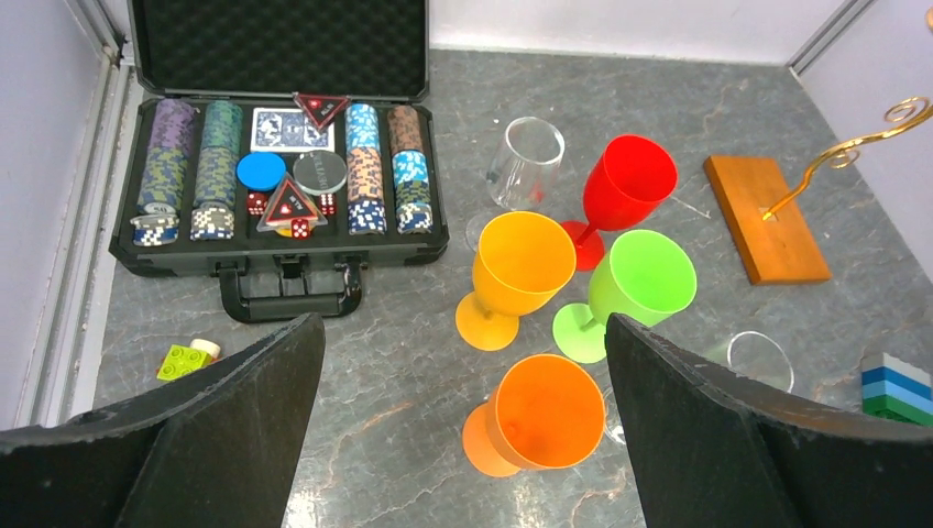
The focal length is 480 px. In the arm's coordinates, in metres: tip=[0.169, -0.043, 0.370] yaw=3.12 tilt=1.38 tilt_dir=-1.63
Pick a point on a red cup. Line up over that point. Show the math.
Red cup: at (633, 176)
Where the gripper would land: (404, 458)
Gap right in the image ≈ 0.227 m
Gap up in the image ≈ 0.282 m
Image right, in the arm's axes = (cos(yaw), sin(yaw)) = (cos(3.12), sin(3.12)) = (-1.000, 0.022)
Image up, in the arm's axes = (-sin(yaw), cos(yaw)) = (-0.022, -1.000)
Move = gap right × image right + gap up × image up = 0.227 × (-1.000, 0.022) + 0.282 × (-0.022, -1.000) = (-0.233, -0.277) m
Target = tip + move = (0.169, -0.043) + (-0.233, -0.277) = (-0.064, -0.320) m
Distance to move = √((-0.233)² + (-0.277)²) = 0.362 m
Lined up to begin with (within 0.02 m)? 0.362 ≥ 0.02, so no
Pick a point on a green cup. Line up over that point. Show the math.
Green cup: at (643, 281)
Where the gripper would land: (404, 458)
Gap right in the image ≈ 0.226 m
Gap up in the image ≈ 0.161 m
Image right, in the arm's axes = (cos(yaw), sin(yaw)) = (cos(3.12), sin(3.12)) = (-1.000, 0.022)
Image up, in the arm's axes = (-sin(yaw), cos(yaw)) = (-0.022, -1.000)
Move = gap right × image right + gap up × image up = 0.226 × (-1.000, 0.022) + 0.161 × (-0.022, -1.000) = (-0.230, -0.156) m
Target = tip + move = (0.169, -0.043) + (-0.230, -0.156) = (-0.061, -0.199) m
Distance to move = √((-0.230)² + (-0.156)²) = 0.278 m
Lined up to begin with (within 0.02 m)? 0.278 ≥ 0.02, so no
